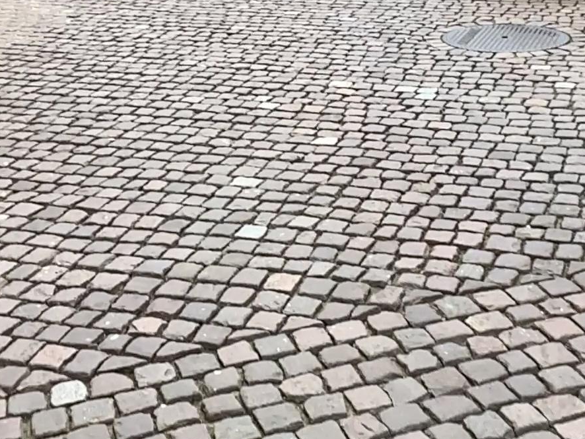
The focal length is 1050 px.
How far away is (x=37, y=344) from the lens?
2.94 meters

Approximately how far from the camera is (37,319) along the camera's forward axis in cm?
307

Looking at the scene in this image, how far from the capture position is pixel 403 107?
4.80 m

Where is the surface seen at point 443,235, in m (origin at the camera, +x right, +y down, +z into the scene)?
(0.49, 0.05, 3.44)

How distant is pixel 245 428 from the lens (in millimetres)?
2502

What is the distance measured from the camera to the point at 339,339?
112 inches

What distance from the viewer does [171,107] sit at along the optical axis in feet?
16.2

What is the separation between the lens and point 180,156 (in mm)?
4292

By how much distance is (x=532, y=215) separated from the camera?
356 cm

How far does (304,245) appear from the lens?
342 cm
